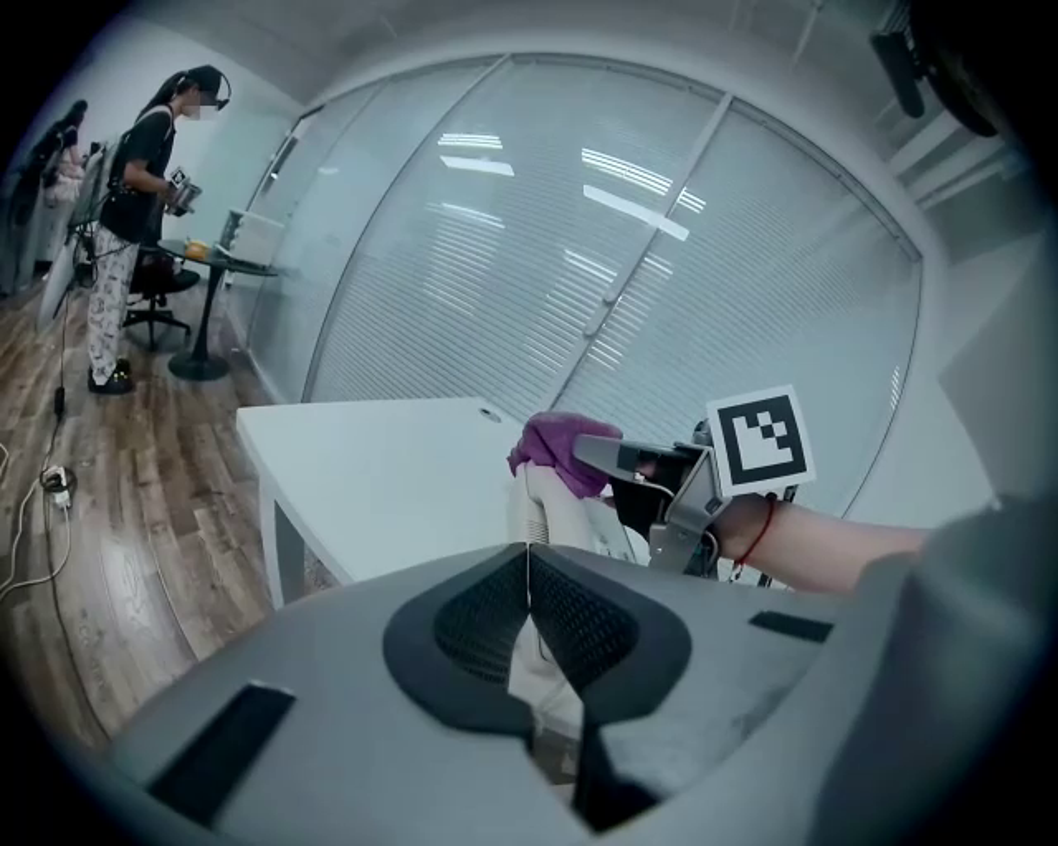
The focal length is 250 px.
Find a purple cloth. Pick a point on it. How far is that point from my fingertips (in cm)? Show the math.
Where the fingertips would meet: pixel (544, 535), depth ≈ 11.0 cm
Purple cloth: pixel (549, 437), depth ≈ 26.2 cm
Forward = object depth - fingertip depth = 26.2 - 11.0 = 15.2 cm
Right of the fingertips ≈ 1.6 cm
Down from the fingertips ≈ -3.5 cm
Total distance = √(forward² + right² + down²) = √(15.2² + 1.6² + (-3.5)²) = 15.7 cm
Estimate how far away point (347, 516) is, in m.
0.18
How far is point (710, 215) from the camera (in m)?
0.53
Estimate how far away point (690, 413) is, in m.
0.62
